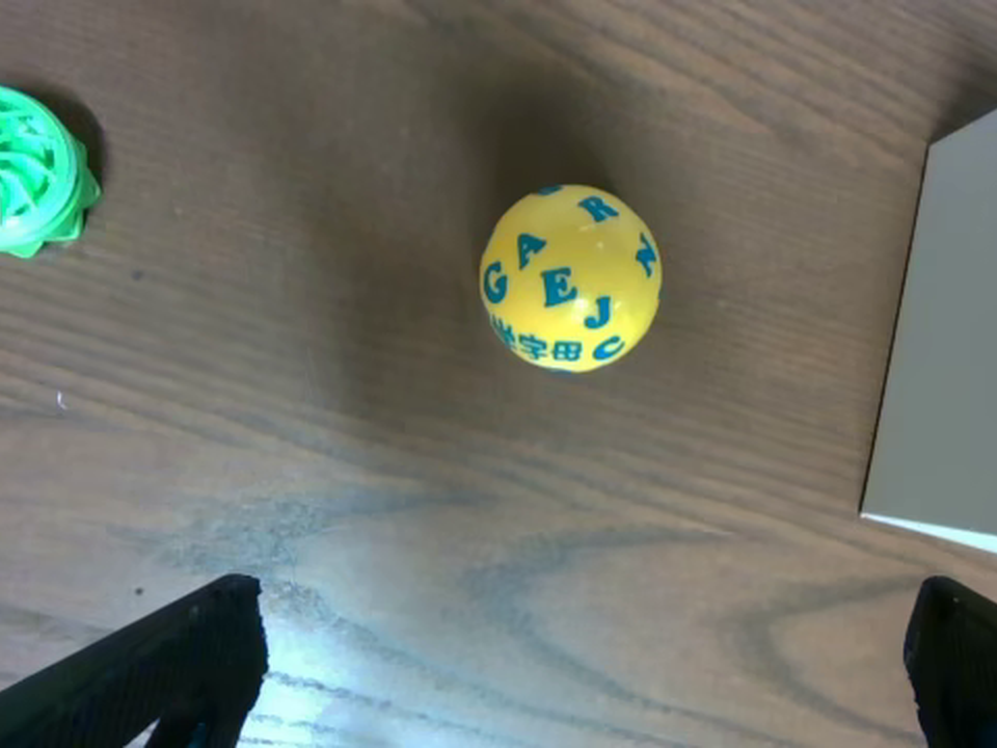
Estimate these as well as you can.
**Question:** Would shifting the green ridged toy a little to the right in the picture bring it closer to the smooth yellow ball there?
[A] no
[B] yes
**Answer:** [B] yes

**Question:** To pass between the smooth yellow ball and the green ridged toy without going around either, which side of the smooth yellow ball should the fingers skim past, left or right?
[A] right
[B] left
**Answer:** [B] left

